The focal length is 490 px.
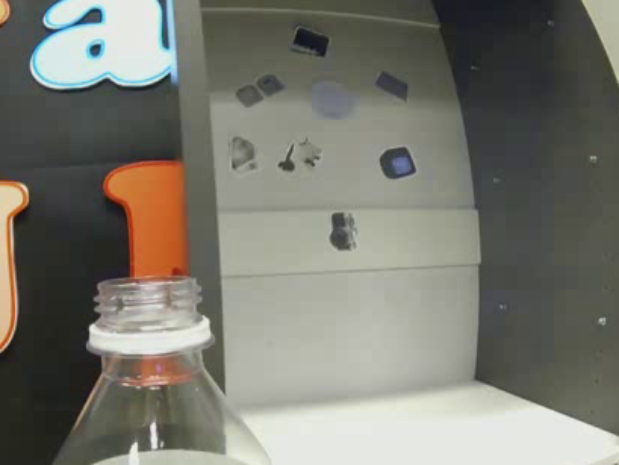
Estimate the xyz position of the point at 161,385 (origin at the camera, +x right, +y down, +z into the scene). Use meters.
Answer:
(-0.036, 0.043, 0.110)

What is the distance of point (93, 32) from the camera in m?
0.72

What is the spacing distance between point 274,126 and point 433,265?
26.9 centimetres

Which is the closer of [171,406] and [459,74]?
[171,406]

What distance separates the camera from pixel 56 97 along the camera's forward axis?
0.69 meters

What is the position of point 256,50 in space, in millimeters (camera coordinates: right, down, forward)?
(-52, -258, 568)

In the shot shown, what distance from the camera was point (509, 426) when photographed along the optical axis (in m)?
0.42

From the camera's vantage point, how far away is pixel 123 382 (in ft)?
0.36

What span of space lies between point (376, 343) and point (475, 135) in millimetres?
329

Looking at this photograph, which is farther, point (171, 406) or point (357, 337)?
point (357, 337)

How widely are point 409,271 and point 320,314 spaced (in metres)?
0.13

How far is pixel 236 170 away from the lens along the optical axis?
1.788 feet

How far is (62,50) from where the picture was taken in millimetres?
702

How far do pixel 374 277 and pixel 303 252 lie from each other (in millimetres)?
94

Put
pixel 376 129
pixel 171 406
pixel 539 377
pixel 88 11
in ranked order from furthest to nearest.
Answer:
pixel 88 11 > pixel 376 129 > pixel 539 377 > pixel 171 406

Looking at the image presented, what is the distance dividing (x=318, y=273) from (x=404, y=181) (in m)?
0.18

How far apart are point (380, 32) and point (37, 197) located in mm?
587

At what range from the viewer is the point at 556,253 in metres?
0.48

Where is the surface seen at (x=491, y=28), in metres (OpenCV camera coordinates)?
(0.251, -0.292, 0.541)

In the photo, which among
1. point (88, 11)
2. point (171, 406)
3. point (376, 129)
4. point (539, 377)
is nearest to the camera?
point (171, 406)

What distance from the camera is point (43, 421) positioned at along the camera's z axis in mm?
636

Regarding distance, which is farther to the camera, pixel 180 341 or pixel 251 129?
pixel 251 129

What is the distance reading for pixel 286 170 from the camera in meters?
0.56
